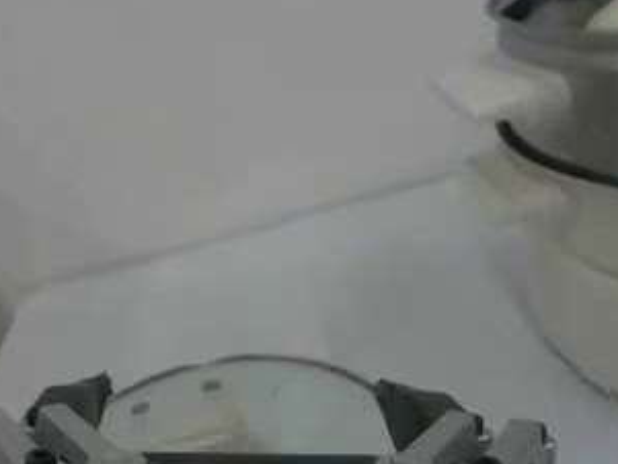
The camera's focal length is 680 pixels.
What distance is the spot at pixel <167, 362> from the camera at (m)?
approximately 0.545 m
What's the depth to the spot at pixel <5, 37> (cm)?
approximately 60.7 cm
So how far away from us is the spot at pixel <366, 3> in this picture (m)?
approximately 0.645 m
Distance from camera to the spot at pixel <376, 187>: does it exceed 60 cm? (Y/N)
Y
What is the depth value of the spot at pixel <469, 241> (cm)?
approximately 61.0 cm
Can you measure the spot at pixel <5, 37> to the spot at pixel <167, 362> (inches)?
approximately 13.5 in
